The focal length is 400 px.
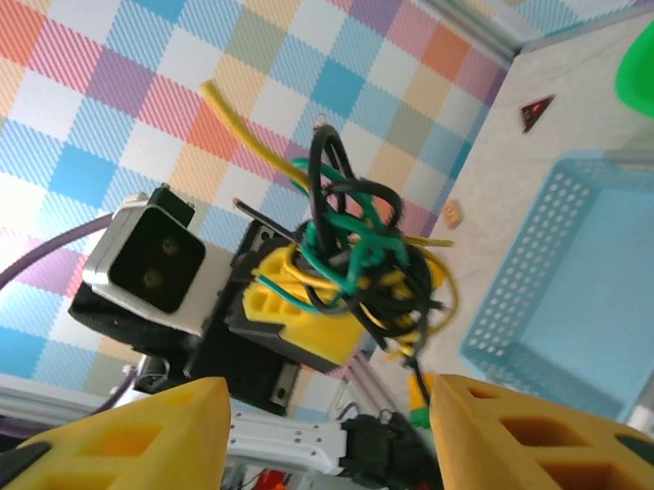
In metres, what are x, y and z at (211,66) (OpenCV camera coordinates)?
(-0.198, -0.321, 0.712)

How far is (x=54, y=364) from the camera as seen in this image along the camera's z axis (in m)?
0.748

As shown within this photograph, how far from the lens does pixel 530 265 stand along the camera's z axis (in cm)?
52.0

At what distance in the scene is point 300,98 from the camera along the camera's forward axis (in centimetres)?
76.5

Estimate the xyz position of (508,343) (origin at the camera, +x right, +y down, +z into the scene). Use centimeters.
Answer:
(25.1, 13.1, 53.8)

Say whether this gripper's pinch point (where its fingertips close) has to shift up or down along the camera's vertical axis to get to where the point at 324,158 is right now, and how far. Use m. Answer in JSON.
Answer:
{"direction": "up", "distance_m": 0.061}

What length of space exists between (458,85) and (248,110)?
1.466ft

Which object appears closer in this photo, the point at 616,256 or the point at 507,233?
the point at 616,256

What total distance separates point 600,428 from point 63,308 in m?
0.848

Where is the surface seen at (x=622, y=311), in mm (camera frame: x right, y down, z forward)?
(330, 72, 437)

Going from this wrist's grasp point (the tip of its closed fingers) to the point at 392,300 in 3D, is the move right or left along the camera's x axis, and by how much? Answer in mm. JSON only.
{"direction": "right", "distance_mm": 21}

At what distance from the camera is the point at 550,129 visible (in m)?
0.643

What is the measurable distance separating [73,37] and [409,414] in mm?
840

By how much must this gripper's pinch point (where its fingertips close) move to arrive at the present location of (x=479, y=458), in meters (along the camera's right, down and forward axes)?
(0.024, -0.001, -0.029)

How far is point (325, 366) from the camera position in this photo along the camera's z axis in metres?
0.192

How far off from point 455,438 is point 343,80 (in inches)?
31.22

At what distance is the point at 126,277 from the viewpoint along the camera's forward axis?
0.176 meters

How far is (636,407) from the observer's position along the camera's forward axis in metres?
0.325

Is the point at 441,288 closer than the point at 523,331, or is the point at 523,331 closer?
the point at 523,331

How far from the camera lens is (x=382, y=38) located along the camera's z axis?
0.783 meters

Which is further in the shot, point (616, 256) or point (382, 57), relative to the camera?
point (382, 57)

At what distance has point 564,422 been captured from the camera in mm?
67

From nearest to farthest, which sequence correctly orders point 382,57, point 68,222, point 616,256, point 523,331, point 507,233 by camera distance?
point 616,256
point 523,331
point 507,233
point 68,222
point 382,57

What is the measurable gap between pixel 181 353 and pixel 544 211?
18.00 inches

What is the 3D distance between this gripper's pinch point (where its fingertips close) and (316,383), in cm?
86.1

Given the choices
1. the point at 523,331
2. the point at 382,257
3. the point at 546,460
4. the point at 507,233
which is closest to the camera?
the point at 546,460
